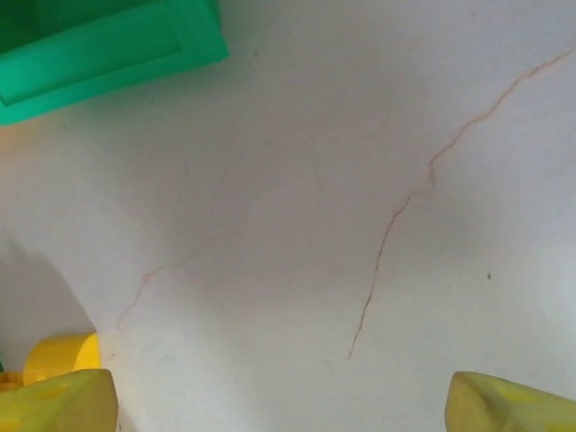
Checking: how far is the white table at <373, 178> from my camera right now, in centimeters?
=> 19.5
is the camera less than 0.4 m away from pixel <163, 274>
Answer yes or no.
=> Yes
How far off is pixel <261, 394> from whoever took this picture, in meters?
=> 0.206
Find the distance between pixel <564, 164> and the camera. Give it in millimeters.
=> 176
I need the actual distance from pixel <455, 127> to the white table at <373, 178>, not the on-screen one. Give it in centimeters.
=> 3.7
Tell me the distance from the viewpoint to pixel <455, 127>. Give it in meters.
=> 0.187
